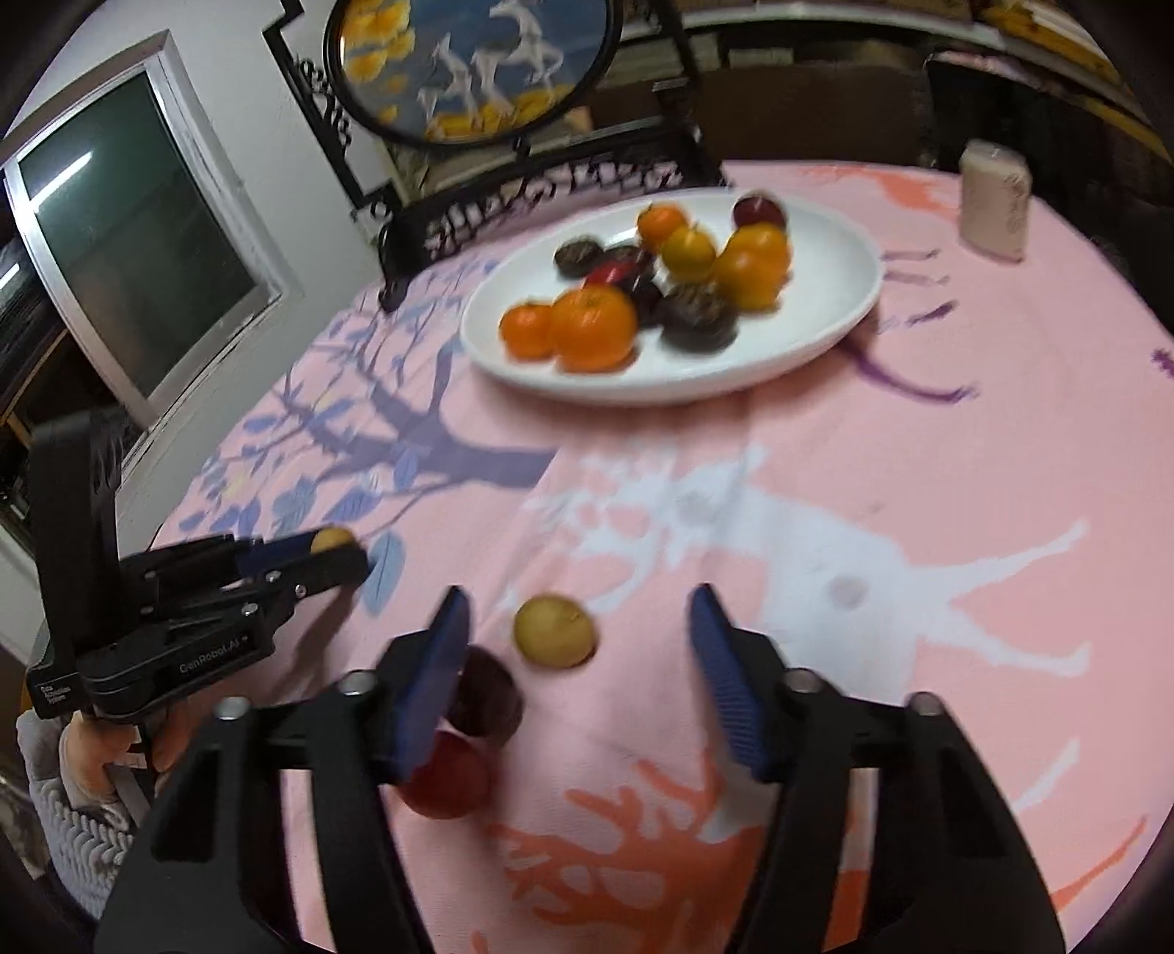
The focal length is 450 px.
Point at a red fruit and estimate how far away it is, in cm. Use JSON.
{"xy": [448, 782], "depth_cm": 10.4}
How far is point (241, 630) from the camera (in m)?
0.115
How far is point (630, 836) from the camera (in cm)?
10.0
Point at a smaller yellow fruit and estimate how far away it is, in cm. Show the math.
Position in the image: (555, 632)
Opposite edges: (523, 603), (584, 664)
Apparent span = √((584 - 523)² + (664 - 603)²) = 86 px
True span ≈ 2.8 cm
Depth = focal length · true span / apparent span = 450 · 2.8 / 86 = 14.7 cm
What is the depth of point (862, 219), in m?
0.287
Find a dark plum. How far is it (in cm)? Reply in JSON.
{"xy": [489, 703], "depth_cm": 12.2}
